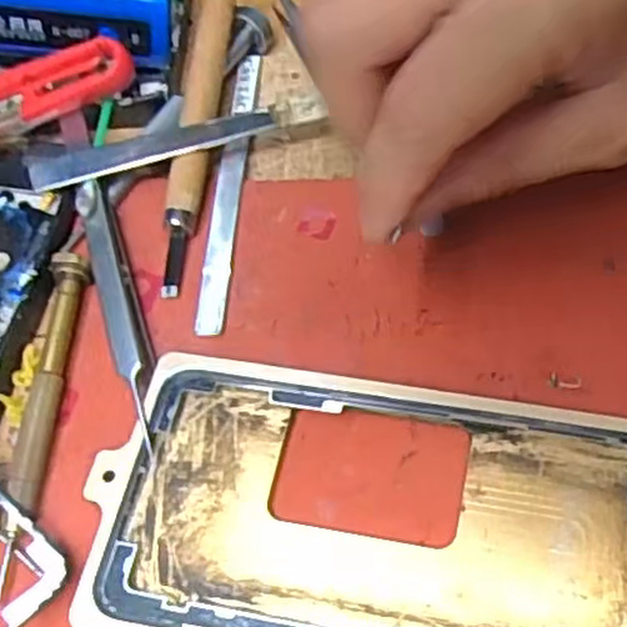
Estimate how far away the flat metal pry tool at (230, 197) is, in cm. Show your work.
Opposite edges: (248, 57), (206, 338)
Real size across the view ≈ 10.1 cm
Size in pixels = √((248 − 206)² + (338 − 57)²) = 284 px
Focal length ≈ 780 px
Distance = focal length × real size / size in pixels = 780 × 10.1 / 284 = 27.7 cm
